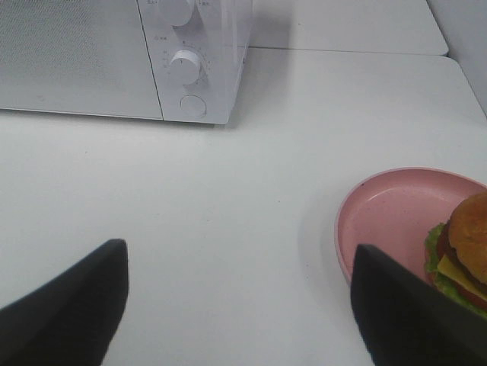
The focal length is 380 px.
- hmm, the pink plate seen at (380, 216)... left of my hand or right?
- I'm going with right.
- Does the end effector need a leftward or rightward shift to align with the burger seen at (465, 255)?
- Right for the burger seen at (465, 255).
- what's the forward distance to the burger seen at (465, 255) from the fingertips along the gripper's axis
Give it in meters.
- 0.171 m along the approach axis.
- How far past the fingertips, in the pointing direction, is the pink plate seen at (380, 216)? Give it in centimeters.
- About 27.0 cm.
